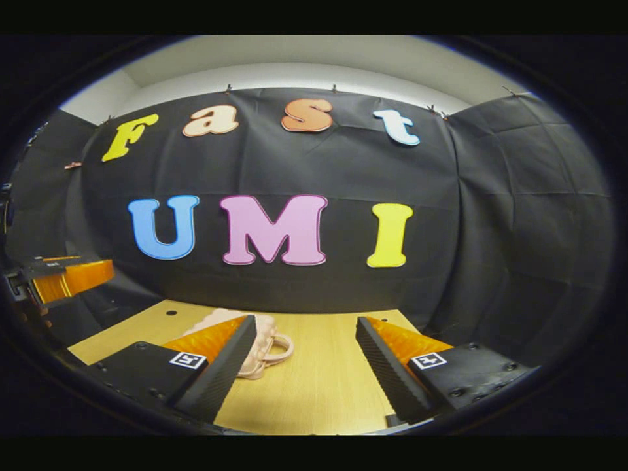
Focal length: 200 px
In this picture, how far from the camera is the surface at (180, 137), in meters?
Looks like 0.518m.

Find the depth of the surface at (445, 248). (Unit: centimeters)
The depth is 73.0cm.

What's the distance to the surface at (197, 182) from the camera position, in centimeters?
It's roughly 60.8cm from the lens.

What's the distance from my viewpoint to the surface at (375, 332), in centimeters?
The depth is 10.9cm.

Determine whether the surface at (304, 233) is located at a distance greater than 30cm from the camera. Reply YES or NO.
YES

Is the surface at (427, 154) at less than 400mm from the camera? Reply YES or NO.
NO

